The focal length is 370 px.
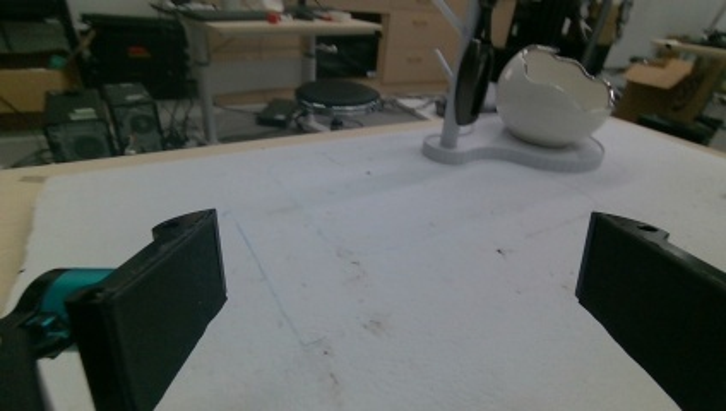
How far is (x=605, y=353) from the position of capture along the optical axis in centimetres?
21.2

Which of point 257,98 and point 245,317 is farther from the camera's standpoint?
point 257,98

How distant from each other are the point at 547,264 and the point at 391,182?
0.159 m

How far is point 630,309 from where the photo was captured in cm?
7.8

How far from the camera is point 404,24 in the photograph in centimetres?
266.5

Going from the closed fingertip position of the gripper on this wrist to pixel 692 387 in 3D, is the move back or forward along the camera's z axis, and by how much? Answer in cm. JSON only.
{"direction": "back", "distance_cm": 4.8}

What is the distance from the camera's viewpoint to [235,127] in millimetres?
2140

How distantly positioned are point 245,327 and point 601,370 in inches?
7.77

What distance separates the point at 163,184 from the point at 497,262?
11.34 inches

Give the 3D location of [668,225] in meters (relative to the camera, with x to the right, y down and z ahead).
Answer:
(0.289, 0.019, 0.348)

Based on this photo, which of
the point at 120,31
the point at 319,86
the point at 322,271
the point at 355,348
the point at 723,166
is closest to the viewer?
the point at 355,348

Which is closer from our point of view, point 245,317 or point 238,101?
point 245,317

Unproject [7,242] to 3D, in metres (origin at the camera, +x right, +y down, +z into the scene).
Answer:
(-0.263, 0.027, 0.273)

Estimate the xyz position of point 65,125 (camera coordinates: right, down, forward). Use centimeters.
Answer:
(-93.6, -25.1, 116.0)

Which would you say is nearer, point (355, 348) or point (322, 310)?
point (355, 348)

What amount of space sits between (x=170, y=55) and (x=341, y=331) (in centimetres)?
261.5

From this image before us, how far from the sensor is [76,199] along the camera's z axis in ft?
0.969

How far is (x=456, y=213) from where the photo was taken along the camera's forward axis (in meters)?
0.333

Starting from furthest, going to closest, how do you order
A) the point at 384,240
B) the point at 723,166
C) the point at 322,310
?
the point at 723,166 > the point at 384,240 > the point at 322,310

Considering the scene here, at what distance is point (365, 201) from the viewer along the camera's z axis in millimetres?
336

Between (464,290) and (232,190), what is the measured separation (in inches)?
8.40

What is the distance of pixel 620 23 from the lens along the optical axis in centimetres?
300.2

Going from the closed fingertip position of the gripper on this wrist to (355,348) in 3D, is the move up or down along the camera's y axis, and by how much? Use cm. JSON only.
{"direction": "down", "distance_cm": 7.0}

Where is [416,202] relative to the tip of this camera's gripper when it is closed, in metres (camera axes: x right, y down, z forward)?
(0.040, -0.010, 0.229)

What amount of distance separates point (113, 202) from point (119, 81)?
2.448 metres

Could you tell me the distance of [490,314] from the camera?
231 millimetres

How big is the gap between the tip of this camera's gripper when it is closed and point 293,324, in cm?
12.4
